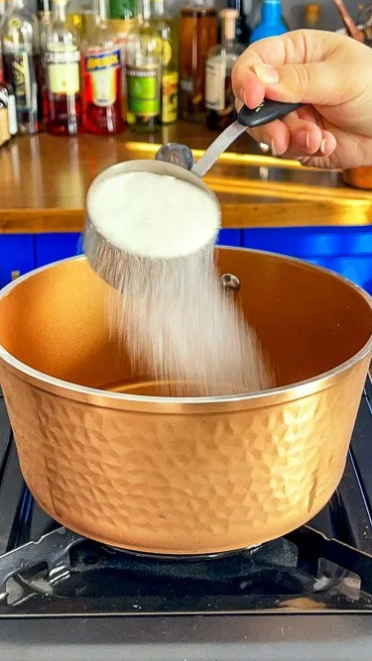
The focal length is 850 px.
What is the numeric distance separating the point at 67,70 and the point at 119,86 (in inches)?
5.1

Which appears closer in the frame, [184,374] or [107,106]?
[184,374]

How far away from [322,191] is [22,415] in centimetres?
111

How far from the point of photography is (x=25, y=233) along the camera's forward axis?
57.5 inches

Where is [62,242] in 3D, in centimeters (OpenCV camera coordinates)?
(-21, -15, 149)

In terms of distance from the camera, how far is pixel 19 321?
0.65 meters

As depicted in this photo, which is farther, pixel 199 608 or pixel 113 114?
pixel 113 114

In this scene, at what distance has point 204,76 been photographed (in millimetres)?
1914

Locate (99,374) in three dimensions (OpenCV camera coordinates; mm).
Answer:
(-76, 38, 750)

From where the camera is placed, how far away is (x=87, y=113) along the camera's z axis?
6.24 feet

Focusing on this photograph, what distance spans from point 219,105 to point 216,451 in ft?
4.78

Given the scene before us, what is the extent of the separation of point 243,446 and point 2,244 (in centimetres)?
108

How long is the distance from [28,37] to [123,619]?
5.08ft

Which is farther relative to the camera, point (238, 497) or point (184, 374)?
point (184, 374)

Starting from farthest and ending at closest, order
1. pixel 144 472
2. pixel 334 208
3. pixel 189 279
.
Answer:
1. pixel 334 208
2. pixel 189 279
3. pixel 144 472

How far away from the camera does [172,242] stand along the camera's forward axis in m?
0.66

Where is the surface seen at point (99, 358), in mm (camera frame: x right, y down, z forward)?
(-75, 24, 746)

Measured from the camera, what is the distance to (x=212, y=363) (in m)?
0.68

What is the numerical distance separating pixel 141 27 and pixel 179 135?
9.9 inches

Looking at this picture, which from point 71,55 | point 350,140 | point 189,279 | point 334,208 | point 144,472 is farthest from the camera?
point 71,55

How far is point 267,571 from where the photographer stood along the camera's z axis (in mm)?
569

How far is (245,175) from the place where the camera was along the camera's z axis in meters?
1.61

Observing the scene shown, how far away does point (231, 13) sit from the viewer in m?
1.75
